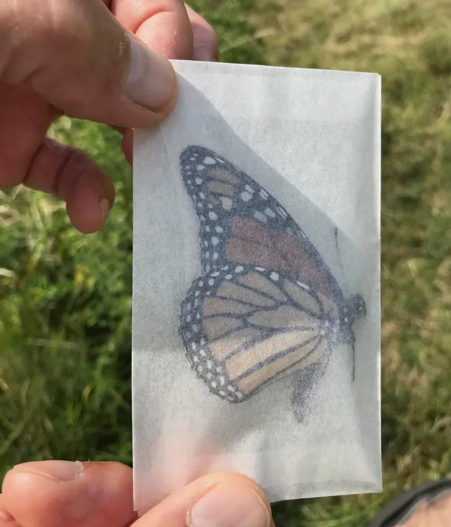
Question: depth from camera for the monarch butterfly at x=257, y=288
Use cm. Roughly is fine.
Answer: 16

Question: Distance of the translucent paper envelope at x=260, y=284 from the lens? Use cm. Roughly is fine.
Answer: 16

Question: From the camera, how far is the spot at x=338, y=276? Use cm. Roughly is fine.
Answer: 17

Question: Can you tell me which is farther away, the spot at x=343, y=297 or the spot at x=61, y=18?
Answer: spot at x=343, y=297

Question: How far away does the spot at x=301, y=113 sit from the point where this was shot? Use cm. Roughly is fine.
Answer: 17

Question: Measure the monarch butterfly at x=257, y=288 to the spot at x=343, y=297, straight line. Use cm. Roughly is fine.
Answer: 2

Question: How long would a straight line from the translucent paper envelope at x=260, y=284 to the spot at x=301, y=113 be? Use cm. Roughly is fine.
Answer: 4

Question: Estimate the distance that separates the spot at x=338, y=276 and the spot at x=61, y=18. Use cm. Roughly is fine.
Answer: 8

